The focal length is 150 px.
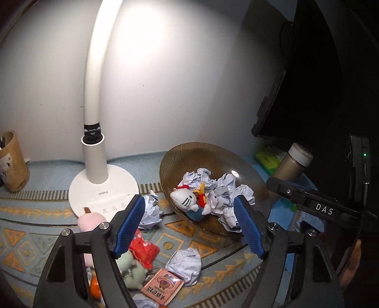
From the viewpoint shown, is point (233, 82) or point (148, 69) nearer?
point (148, 69)

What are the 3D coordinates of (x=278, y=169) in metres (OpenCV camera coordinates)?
(0.239, 0.031, 0.330)

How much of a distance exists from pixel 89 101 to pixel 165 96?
0.170m

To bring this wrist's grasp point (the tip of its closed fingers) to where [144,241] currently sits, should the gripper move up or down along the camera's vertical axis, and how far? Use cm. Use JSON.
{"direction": "down", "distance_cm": 10.1}

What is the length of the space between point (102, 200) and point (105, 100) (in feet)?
0.656

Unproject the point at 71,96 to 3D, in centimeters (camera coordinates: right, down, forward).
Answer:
(-23.1, -12.2, 20.1)

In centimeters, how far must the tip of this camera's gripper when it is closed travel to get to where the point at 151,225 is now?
14.9

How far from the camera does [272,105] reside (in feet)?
0.943

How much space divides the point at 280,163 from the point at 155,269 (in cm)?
37.1

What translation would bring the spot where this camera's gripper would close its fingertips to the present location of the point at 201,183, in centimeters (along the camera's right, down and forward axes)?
(3.1, 2.2, 19.8)

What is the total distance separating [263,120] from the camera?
31.2 centimetres

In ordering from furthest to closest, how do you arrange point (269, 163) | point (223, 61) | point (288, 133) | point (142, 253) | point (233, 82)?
point (269, 163)
point (288, 133)
point (233, 82)
point (223, 61)
point (142, 253)

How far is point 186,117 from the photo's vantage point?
1.160 feet

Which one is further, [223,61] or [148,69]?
[223,61]

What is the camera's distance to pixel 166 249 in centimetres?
22.5

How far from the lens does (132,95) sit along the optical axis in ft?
0.864

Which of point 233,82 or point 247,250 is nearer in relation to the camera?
point 247,250

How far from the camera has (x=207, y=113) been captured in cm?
36.9

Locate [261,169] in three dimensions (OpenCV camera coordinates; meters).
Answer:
(0.305, 0.045, 0.547)

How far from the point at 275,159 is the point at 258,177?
244 millimetres

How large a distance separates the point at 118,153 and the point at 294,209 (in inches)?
23.17

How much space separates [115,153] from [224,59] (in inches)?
13.91

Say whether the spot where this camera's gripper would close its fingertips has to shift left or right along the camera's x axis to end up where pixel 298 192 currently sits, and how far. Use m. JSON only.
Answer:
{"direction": "right", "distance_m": 0.120}

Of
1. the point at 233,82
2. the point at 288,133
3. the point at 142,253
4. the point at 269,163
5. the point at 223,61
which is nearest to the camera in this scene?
the point at 142,253

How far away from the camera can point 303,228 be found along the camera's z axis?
0.303 metres

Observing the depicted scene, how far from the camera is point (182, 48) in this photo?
233mm

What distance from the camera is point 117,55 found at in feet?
0.640
